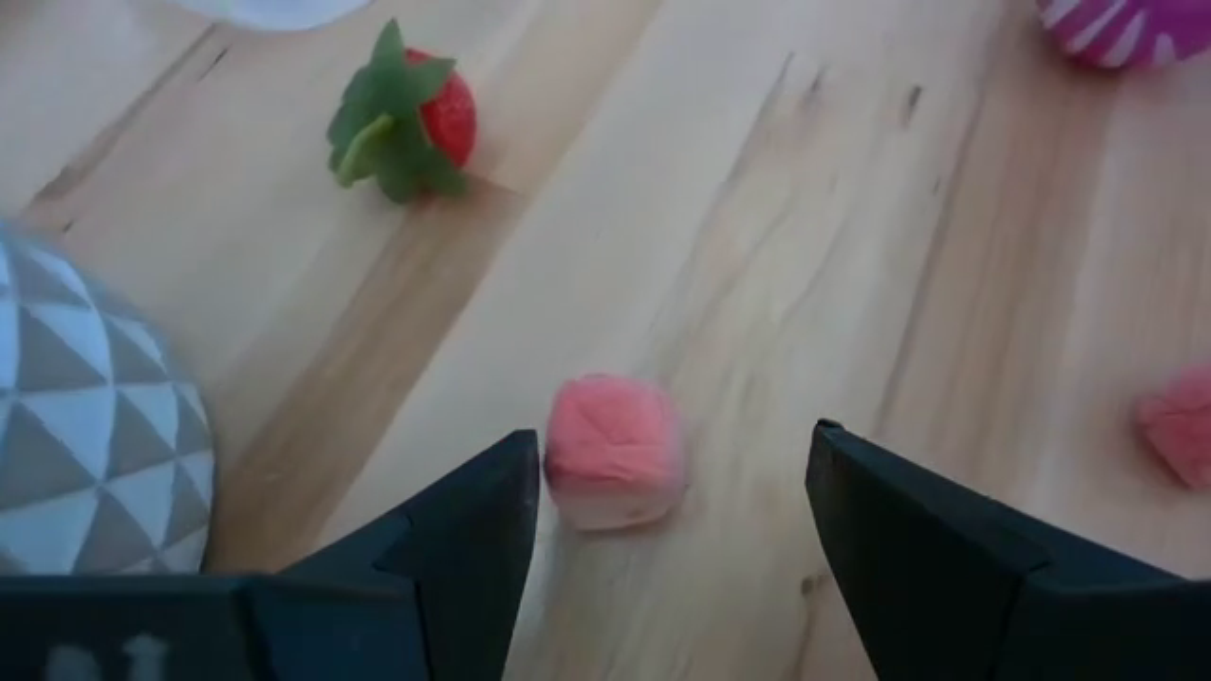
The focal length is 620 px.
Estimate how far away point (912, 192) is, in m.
0.156
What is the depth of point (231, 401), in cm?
14.4
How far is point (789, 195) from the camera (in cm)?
15.8
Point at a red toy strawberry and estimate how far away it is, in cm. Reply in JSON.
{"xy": [402, 131], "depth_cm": 14.5}
